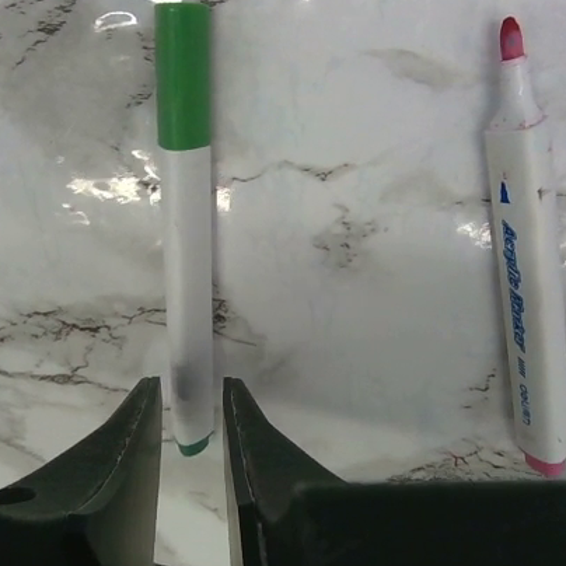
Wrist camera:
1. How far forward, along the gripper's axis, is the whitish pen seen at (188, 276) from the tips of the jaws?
Approx. 2.3 cm.
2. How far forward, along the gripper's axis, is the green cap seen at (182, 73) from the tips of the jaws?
Approx. 4.1 cm.
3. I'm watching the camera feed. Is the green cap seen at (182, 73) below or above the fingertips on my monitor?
Above.
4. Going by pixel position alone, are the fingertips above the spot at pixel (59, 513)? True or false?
True.
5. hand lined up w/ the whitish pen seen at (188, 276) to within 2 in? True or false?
True.
